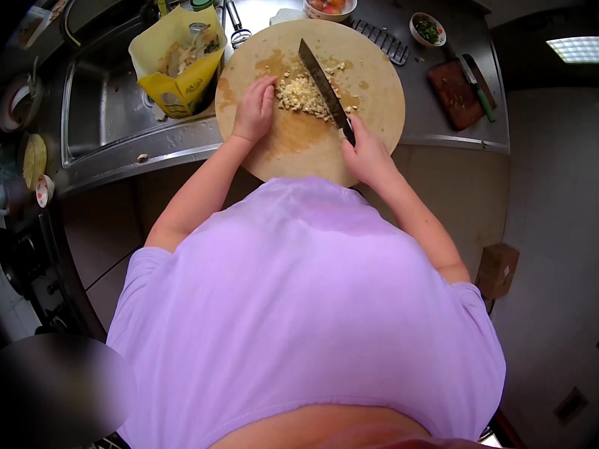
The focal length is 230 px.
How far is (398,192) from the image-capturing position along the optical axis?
32.4 cm

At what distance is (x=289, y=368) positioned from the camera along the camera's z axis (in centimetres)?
13.6

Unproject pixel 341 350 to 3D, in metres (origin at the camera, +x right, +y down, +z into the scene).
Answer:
(0.029, 0.092, 0.148)

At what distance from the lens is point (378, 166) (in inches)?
13.09

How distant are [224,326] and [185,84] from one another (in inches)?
17.46

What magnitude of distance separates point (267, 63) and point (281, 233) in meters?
0.37

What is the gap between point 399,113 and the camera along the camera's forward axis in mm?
427

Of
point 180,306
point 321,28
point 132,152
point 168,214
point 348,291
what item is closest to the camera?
point 180,306

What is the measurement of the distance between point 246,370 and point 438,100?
67.5 cm

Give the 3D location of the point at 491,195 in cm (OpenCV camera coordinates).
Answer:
(162.8, -25.5, 145.0)

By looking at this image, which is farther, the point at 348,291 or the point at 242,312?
the point at 348,291

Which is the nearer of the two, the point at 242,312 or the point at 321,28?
the point at 242,312

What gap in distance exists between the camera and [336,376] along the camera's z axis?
0.13 metres

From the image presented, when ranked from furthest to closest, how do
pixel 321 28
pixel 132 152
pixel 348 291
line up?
pixel 132 152
pixel 321 28
pixel 348 291

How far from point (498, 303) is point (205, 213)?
2.40 meters

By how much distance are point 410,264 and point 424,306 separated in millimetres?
47

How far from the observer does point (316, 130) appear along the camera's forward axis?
429 millimetres

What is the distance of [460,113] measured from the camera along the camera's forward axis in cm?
46.7

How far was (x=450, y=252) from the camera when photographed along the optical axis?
1.019 feet

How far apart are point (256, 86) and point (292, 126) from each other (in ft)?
0.35

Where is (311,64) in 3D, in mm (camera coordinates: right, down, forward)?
(20, -316, 377)

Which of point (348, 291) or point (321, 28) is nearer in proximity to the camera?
point (348, 291)

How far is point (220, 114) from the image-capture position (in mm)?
405
